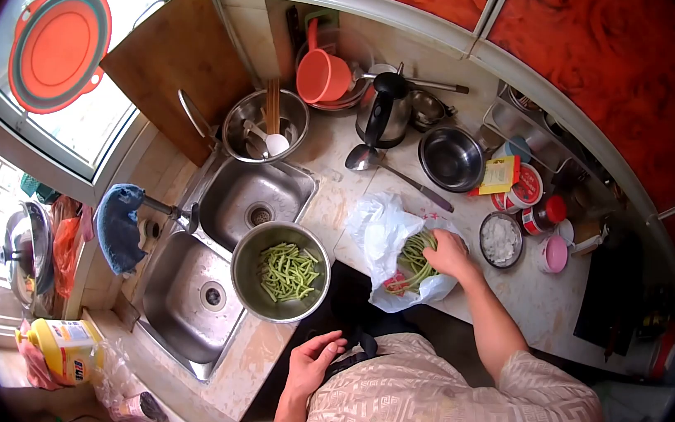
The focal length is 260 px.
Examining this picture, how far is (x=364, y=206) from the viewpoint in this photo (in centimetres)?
57.3

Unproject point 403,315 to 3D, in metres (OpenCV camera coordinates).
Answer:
(0.246, 0.393, 0.879)

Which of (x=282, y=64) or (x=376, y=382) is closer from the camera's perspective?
(x=376, y=382)

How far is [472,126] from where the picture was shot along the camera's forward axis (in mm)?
682

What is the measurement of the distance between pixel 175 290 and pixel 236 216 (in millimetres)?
395

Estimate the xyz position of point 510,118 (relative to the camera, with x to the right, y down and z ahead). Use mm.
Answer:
(417, -220, 479)

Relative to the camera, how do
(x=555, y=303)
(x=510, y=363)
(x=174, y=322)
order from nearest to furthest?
(x=510, y=363) < (x=555, y=303) < (x=174, y=322)

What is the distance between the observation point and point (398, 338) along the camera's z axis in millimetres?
508

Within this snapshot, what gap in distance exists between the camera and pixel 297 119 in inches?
26.49

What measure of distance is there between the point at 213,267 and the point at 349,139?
64.9 cm

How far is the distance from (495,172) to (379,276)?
1.384 feet

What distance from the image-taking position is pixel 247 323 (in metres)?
0.59

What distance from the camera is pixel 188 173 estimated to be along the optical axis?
719 millimetres

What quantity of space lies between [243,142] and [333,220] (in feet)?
1.21

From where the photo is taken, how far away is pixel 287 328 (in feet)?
1.94

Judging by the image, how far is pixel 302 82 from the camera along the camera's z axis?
65.7cm

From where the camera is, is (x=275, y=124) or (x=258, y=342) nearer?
(x=258, y=342)

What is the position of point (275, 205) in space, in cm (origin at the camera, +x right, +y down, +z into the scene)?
(-20.7, -1.6, 83.5)

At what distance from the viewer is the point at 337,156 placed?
70.0cm

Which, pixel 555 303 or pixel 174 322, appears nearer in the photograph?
pixel 555 303

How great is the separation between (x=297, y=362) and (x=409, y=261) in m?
0.35

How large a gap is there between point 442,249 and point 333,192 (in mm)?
329

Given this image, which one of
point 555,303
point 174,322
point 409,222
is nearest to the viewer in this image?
point 409,222
